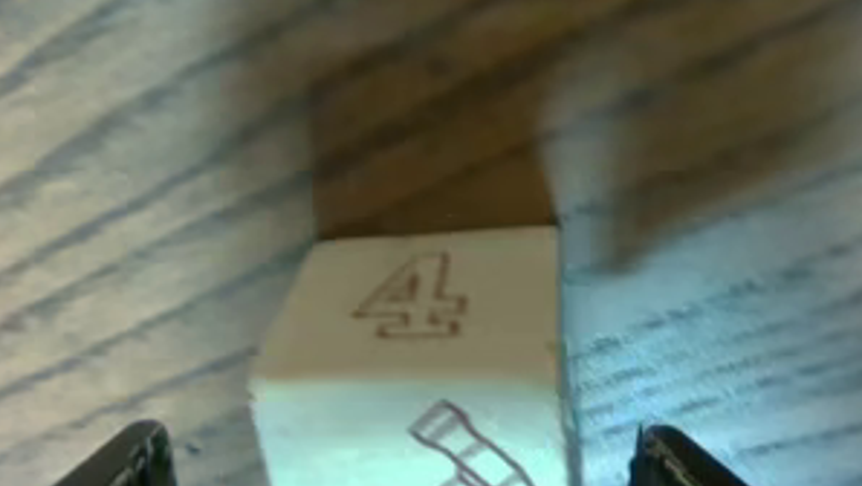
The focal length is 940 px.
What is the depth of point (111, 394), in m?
0.131
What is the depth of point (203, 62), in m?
0.111
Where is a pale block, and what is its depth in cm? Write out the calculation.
Location: (409, 377)
Edge pixels: (257, 435), (569, 414)
Size in the image = sqrt((569 - 257)^2 + (435 - 414)^2) = 313 px
True size: about 2.9 cm
Distance = focal length * true size / size in the image = 940 * 2.9 / 313 = 8.7 cm
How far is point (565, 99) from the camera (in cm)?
10.6
